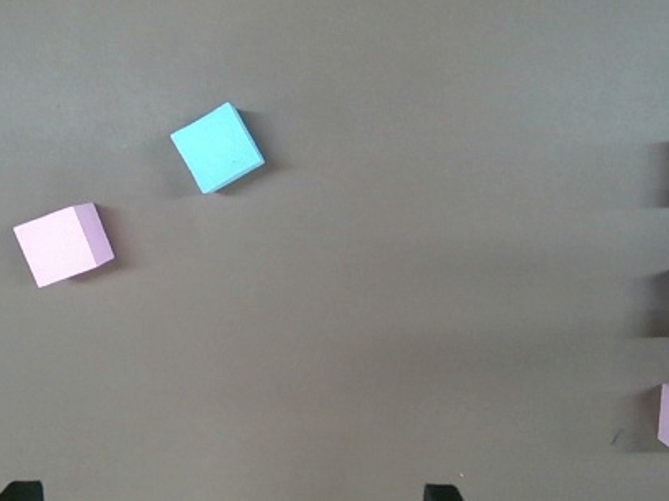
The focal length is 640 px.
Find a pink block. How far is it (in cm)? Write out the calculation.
Position in the image: (63, 243)
Endpoints: (26, 258), (103, 228)
Span in the image = sqrt((103 - 26)**2 + (258 - 228)**2) = 83 px
Actual span ~ 7.7 cm
Distance = focal length * actual span / span in the image = 640 * 7.7 / 83 = 59.4 cm
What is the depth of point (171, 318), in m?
0.655
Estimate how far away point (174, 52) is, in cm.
61.2
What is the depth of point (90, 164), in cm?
63.2
